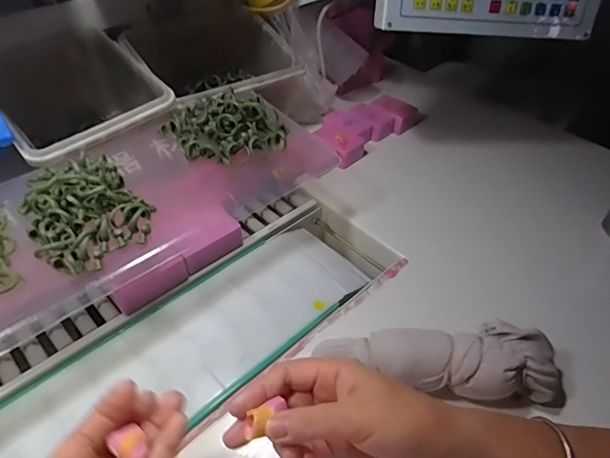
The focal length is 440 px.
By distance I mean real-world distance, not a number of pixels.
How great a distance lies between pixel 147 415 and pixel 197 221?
234 millimetres

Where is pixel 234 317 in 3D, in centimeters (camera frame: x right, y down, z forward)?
(-6.9, 8.7, 43.5)

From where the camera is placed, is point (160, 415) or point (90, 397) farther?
point (90, 397)

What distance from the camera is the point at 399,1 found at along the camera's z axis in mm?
458

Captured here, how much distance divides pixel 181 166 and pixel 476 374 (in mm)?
352

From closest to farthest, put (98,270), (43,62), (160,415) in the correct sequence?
(160,415), (98,270), (43,62)

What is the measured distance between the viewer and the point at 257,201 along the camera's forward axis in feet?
1.864

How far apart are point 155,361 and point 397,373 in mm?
214

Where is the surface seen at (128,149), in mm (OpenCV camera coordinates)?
(-182, -82, 461)

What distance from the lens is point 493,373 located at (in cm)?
35.4

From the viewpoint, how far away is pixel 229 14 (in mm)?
615

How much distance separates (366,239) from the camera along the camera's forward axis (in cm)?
54.5

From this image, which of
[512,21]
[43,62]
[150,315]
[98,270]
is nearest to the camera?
[98,270]

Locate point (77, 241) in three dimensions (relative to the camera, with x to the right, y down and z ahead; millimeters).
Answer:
(-180, 10, 354)

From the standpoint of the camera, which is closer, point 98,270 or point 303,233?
point 98,270

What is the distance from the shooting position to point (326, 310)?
1.451ft

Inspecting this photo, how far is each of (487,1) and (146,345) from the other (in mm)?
492

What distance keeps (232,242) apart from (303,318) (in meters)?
0.125

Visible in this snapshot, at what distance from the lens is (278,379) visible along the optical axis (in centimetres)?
30.6

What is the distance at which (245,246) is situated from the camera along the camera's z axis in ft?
1.663

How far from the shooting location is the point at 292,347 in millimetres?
423

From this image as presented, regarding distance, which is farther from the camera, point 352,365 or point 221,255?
point 221,255

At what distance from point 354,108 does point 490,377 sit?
0.450m
